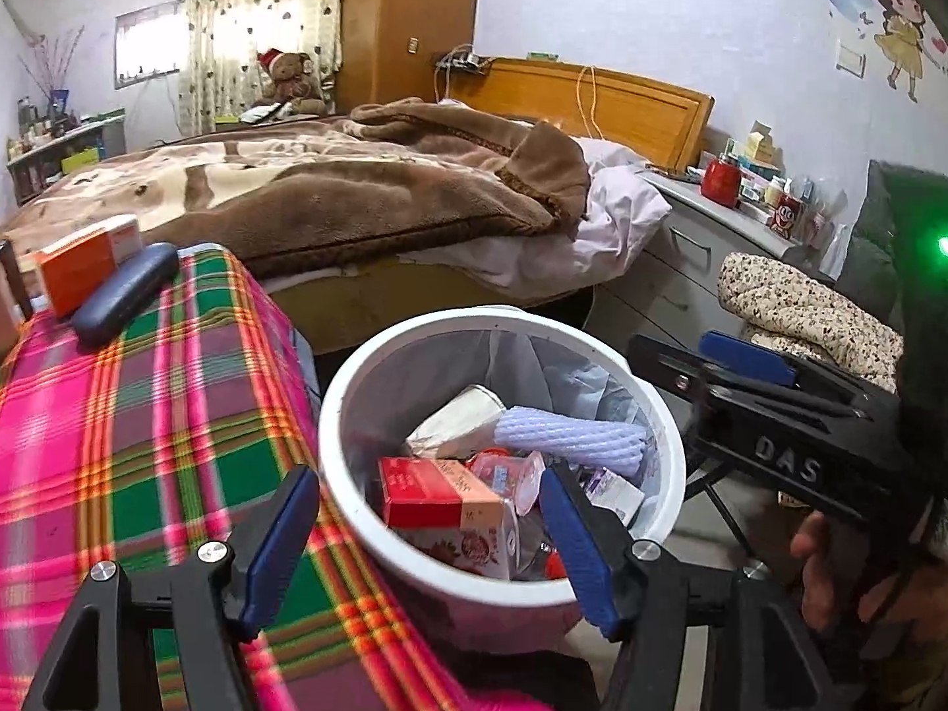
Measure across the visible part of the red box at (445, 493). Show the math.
True span: about 5.9 cm
Edge pixels: (383, 493), (497, 494)
Apparent span = sqrt((497 - 383)^2 + (494 - 493)^2) = 114 px
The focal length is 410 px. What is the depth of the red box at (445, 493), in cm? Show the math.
Distance = focal length * true span / apparent span = 410 * 5.9 / 114 = 21.2 cm
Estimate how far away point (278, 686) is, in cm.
12.1
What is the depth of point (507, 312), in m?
0.334
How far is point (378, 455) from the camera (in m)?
0.294
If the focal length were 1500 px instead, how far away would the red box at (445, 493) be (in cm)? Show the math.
Distance = focal length * true span / apparent span = 1500 * 5.9 / 114 = 77.6 cm
